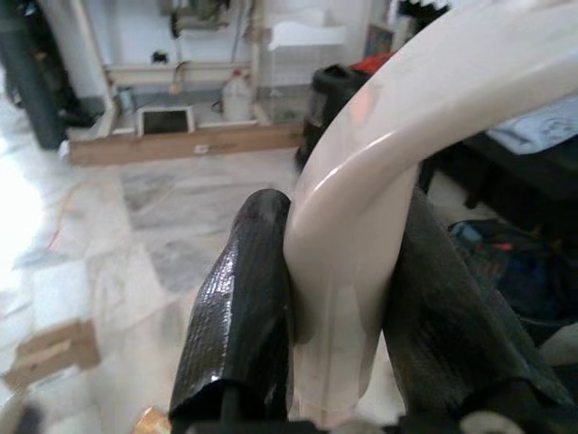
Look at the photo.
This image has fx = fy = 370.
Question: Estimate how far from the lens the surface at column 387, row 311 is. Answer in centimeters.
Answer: 7.2 centimeters

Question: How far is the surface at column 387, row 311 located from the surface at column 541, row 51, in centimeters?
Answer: 5.8 centimeters

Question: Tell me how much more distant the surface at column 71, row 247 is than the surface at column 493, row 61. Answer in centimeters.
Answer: 104.1 centimeters

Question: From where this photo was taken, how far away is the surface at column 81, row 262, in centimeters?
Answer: 106.7 centimeters

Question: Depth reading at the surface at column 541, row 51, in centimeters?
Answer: 6.9 centimeters

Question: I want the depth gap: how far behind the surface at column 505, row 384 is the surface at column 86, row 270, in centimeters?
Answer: 95.5 centimeters

